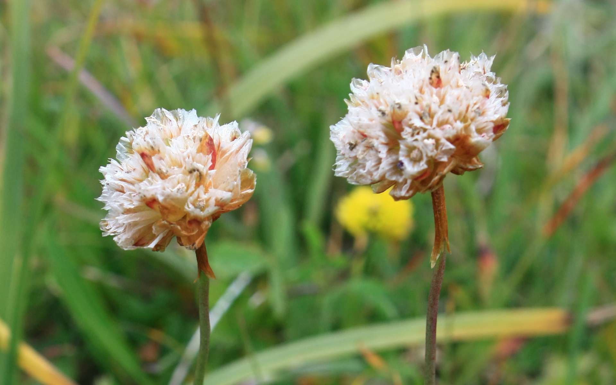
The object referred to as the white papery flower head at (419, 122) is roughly 22 millimetres long.
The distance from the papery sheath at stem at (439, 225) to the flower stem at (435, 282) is 7 millimetres.
